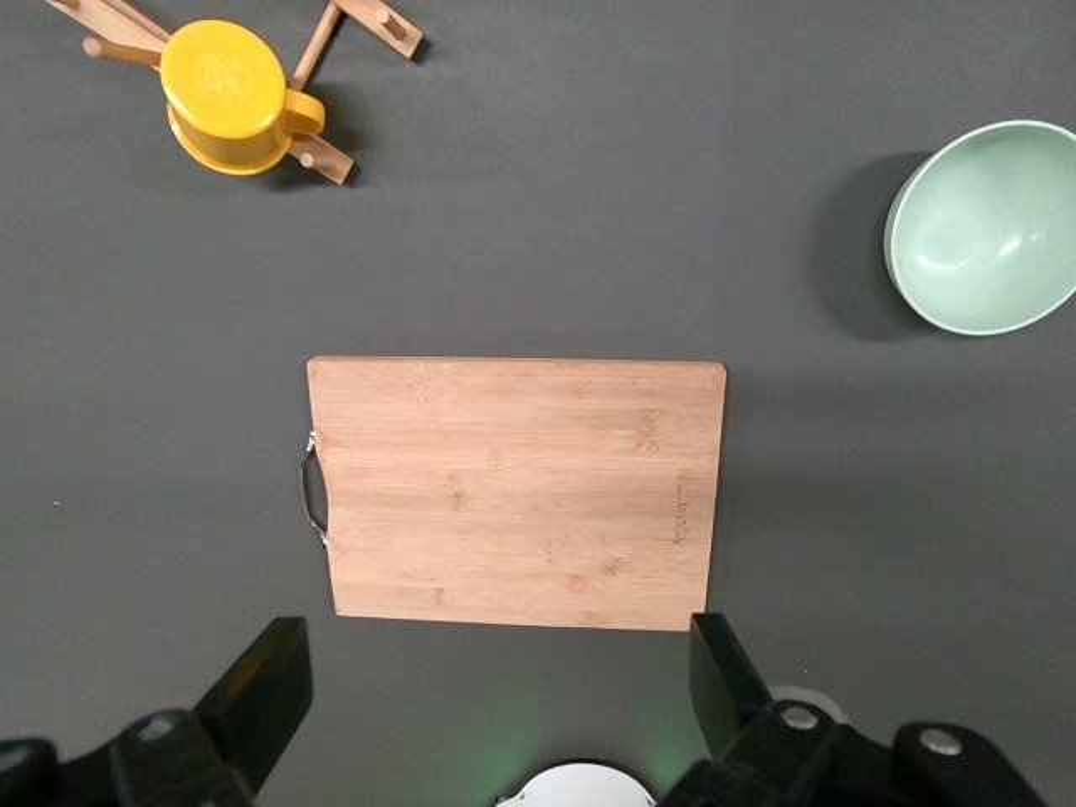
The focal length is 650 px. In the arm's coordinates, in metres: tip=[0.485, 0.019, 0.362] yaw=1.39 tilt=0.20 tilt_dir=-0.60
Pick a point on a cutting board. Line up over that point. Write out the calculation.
Cutting board: pixel (506, 491)
Spot straight below the gripper: (566, 366)
Error right in the picture ≈ -0.052 m
Error up in the picture ≈ -0.106 m
Picture right, in the arm's axes = (cos(yaw), sin(yaw)) = (cos(1.39), sin(1.39)) = (0.180, 0.984)
Picture up, in the arm's axes = (-sin(yaw), cos(yaw)) = (-0.984, 0.180)
Move = error right × picture right + error up × picture up = -0.052 × (0.180, 0.984) + (-0.106) × (-0.984, 0.180) = (0.095, -0.070) m
Target = tip + move = (0.485, 0.019) + (0.095, -0.070) = (0.580, -0.051) m
Length of the move = √(0.095² + (-0.070)²) = 0.118 m
Lined up before the move (within 0.02 m)? 0.118 ≥ 0.02, so no
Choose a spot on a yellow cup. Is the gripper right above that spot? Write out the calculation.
Yellow cup: pixel (237, 116)
Spot straight below the gripper: (566, 366)
Error right in the picture ≈ -0.186 m
Error up in the picture ≈ 0.172 m
Picture right, in the arm's axes = (cos(yaw), sin(yaw)) = (cos(1.39), sin(1.39)) = (0.180, 0.984)
Picture up, in the arm's axes = (-sin(yaw), cos(yaw)) = (-0.984, 0.180)
Move = error right × picture right + error up × picture up = -0.186 × (0.180, 0.984) + 0.172 × (-0.984, 0.180) = (-0.203, -0.152) m
Target = tip + move = (0.485, 0.019) + (-0.203, -0.152) = (0.282, -0.133) m
Length of the move = √((-0.203)² + (-0.152)²) = 0.254 m
Lined up (within 0.02 m)? 0.254 ≥ 0.02, so no
